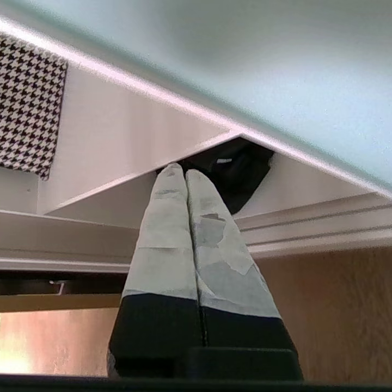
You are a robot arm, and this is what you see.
Input: the camera and the bag @ (x=236, y=164) less than 0.4 m apart? (yes/no)
Output: No.
Input: Which of the two, the spot at (x=327, y=293) or the spot at (x=61, y=364), is further from the camera?
Output: The spot at (x=61, y=364).
Input: How far into the scene is the spot at (x=338, y=147), counting from the camera?
Output: 0.259 m.
Input: How far do you reckon the spot at (x=327, y=293) is from the spot at (x=61, y=364)?
Output: 1.301 m.
Input: How far does the camera sit from the spot at (x=329, y=41)?
Output: 0.154 m.
Input: Can you tell how far the spot at (x=0, y=93) is from the camera?
Output: 0.692 m.
Input: So how far away from us is the spot at (x=247, y=179) in this picture?
Output: 0.903 m.
Input: does the camera sit more than 1.2 m from the spot at (x=83, y=144)
(yes/no)
Output: No.
